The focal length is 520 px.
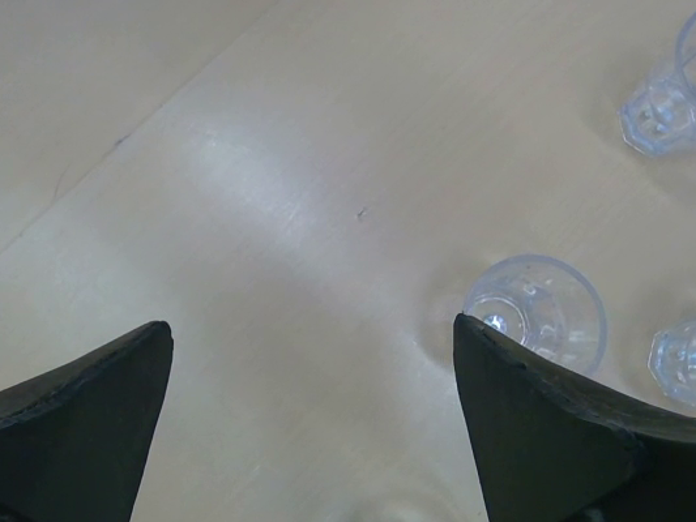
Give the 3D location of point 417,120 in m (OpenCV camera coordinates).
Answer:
(0.042, -0.085, 0.315)

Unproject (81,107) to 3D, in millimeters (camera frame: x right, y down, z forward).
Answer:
(-168, -97, 318)

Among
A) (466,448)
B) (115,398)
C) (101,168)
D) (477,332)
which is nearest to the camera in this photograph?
(115,398)

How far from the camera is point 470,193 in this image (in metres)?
0.31

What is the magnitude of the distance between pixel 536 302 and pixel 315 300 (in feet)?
0.42

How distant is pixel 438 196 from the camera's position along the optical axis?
308mm

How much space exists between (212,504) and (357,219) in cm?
18.1

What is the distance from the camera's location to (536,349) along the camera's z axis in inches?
11.63

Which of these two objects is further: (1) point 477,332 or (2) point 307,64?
(2) point 307,64

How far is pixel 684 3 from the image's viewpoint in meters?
0.33

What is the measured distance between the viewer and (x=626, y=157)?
31.2cm

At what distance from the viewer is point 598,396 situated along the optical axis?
0.09 m

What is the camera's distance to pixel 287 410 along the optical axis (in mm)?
291

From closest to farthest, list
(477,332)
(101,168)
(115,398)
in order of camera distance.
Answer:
(115,398), (477,332), (101,168)

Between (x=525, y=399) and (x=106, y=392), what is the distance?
8.2cm

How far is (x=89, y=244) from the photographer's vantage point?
305mm

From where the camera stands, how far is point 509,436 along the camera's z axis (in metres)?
0.10

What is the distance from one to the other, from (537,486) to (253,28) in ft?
1.03

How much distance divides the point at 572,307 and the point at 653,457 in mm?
258

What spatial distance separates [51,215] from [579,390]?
314 mm

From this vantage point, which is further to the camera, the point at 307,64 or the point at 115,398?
the point at 307,64

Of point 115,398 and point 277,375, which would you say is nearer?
point 115,398

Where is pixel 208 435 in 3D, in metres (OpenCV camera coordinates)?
(-0.079, 0.099, 0.289)
